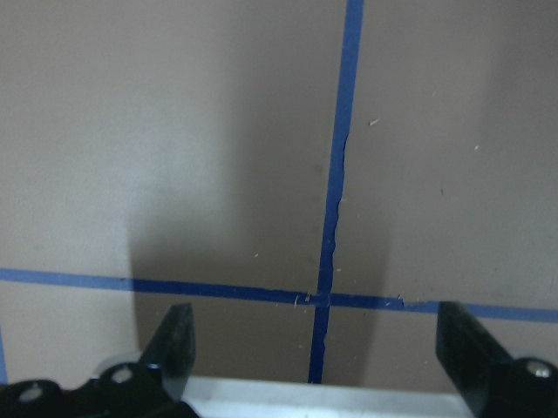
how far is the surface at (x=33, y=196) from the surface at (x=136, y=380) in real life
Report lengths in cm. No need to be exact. approx 23 cm
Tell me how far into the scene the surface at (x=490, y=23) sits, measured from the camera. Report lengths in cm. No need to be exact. Depth: 24 cm.
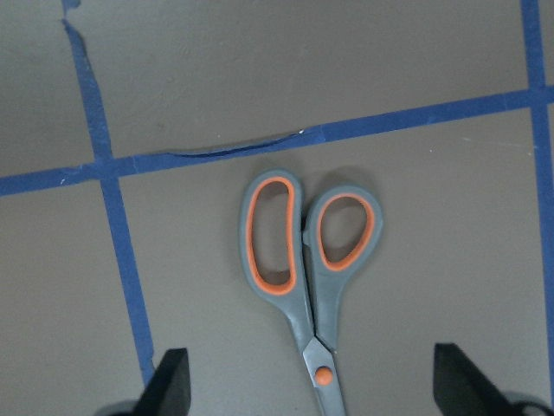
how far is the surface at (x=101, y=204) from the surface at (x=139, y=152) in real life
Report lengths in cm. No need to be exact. approx 4 cm
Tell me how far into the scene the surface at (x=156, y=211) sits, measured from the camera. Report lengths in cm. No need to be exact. Depth: 22 cm.
